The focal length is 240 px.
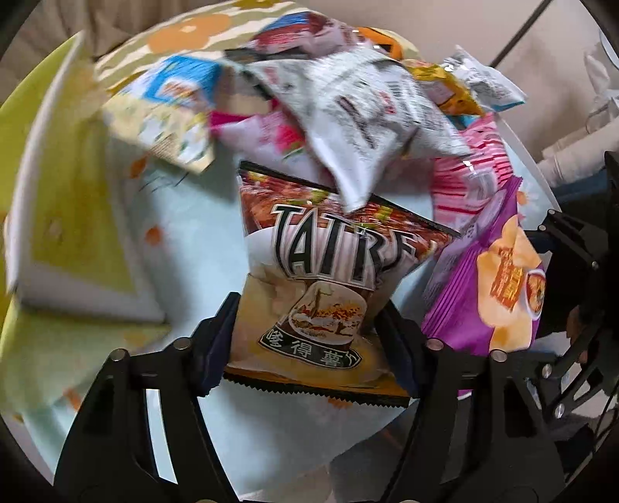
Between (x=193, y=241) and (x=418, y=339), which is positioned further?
(x=193, y=241)

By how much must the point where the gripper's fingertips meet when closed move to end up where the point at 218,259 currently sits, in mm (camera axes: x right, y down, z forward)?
(-58, -22, 14)

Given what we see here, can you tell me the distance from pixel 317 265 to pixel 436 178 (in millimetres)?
144

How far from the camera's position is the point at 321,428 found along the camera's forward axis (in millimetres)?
112

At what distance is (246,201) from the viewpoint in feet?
0.296

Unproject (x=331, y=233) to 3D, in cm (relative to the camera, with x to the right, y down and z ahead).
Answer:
(0.8, -0.2, 8.4)

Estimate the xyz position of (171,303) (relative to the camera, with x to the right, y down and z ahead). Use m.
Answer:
(-0.088, 0.042, 0.131)

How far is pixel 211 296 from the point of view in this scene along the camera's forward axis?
0.136m

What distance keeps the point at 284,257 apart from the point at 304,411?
0.337ft

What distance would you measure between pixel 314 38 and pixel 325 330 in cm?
19.1

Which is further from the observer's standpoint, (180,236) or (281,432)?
(180,236)

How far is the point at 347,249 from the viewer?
8.2 centimetres

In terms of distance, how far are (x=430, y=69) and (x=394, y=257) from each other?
0.528ft

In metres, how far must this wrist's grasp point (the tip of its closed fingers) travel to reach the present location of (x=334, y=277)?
0.054

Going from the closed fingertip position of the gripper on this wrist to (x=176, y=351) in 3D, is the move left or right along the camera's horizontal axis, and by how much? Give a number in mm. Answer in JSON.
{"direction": "left", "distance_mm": 43}

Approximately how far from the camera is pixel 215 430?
0.343 feet

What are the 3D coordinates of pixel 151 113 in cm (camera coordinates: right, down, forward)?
(-8.9, -7.0, 9.9)

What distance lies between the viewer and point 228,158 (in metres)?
0.165

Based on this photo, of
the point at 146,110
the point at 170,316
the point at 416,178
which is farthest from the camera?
the point at 416,178

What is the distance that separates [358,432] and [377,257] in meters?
0.120

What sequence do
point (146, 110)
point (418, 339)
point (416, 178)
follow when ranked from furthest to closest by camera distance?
1. point (416, 178)
2. point (146, 110)
3. point (418, 339)

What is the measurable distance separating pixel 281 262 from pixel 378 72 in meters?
0.115

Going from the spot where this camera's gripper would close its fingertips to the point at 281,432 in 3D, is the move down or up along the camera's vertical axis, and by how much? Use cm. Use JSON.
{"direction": "down", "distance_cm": 8.4}

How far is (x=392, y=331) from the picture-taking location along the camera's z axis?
0.079 m

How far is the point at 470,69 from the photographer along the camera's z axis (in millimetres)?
169

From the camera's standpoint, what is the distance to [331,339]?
0.082 meters

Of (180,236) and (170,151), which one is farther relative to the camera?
(180,236)
